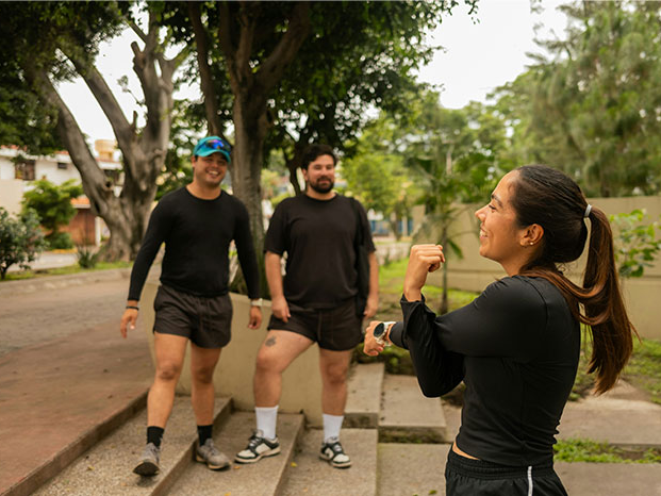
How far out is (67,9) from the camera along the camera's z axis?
22.6 ft

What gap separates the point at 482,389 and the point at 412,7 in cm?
534

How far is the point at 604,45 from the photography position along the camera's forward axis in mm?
11516

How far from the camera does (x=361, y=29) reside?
7.37 metres

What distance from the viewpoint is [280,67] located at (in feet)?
23.1

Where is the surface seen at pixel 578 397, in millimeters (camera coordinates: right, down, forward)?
(2437, 1469, 6239)

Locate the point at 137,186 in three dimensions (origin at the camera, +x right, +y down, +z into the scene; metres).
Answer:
(-6.42, -2.04, 21.37)

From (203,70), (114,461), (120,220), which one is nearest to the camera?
(114,461)

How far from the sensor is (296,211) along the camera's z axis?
4211 millimetres

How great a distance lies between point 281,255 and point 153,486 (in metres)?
1.63

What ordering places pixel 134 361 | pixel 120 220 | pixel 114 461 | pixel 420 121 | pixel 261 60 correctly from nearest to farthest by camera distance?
pixel 114 461
pixel 134 361
pixel 261 60
pixel 120 220
pixel 420 121

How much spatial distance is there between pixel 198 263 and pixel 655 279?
7.63 meters

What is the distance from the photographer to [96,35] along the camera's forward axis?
14.1 metres

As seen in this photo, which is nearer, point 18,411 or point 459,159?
point 18,411

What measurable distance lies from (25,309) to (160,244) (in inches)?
302

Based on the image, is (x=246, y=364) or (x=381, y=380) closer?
(x=246, y=364)

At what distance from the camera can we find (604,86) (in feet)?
36.6

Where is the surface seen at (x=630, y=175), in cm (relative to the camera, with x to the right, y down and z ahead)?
(491, -119, 1037)

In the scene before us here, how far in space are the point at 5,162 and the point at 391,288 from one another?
3417cm

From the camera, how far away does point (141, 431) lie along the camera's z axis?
4.24 meters

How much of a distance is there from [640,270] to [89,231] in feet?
141

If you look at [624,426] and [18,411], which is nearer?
[18,411]

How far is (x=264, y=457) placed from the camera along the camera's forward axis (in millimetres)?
4116
